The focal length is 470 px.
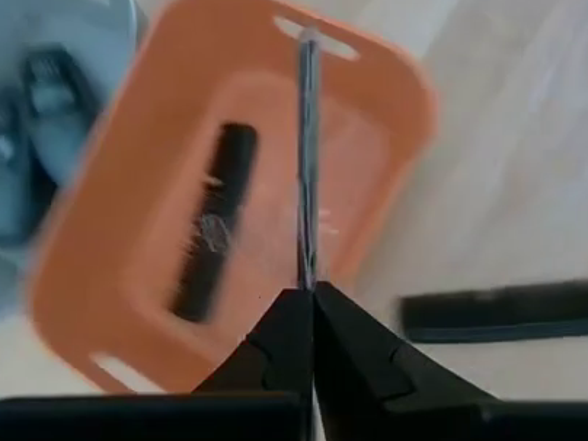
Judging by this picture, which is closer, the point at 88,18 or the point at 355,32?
the point at 355,32

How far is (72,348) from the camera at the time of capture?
0.777 feet

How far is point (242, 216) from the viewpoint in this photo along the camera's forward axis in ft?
0.964

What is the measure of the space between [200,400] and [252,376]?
0.029 meters

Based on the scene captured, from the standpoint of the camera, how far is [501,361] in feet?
0.875

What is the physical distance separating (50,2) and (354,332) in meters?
0.331

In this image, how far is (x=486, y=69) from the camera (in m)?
0.276

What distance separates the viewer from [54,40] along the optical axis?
1.061 ft

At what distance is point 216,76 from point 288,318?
0.766 feet

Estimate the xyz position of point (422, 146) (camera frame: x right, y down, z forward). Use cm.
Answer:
(5.8, -3.4, 21.8)

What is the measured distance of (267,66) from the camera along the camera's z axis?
0.288 metres

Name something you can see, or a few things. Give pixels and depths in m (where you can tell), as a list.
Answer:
- thin black comb [306,153]
- matching black comb [213,223]: 0.297 m

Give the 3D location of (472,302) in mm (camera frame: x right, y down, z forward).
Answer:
(99, 46, 271)

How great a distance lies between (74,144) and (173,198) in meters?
0.068

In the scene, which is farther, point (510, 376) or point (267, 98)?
point (267, 98)

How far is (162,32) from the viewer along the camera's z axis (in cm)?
23.1

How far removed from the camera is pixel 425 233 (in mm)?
277

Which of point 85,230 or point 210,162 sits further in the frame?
point 210,162
